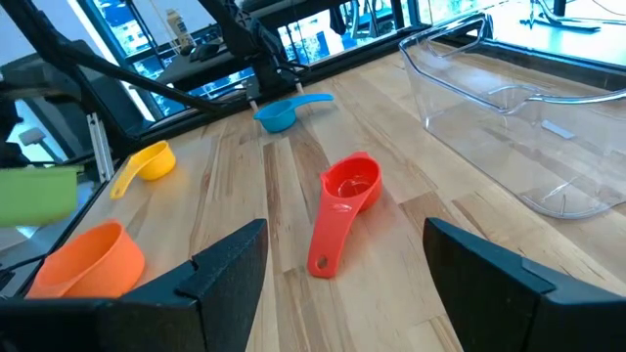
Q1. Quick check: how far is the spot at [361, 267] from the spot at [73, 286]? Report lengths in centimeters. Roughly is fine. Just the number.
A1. 25

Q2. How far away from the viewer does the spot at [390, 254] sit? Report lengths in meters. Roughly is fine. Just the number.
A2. 0.26

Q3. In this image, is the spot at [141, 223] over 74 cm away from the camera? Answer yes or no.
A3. No

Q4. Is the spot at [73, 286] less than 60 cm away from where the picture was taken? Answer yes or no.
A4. Yes

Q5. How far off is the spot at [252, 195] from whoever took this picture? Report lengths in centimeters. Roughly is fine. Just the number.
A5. 41

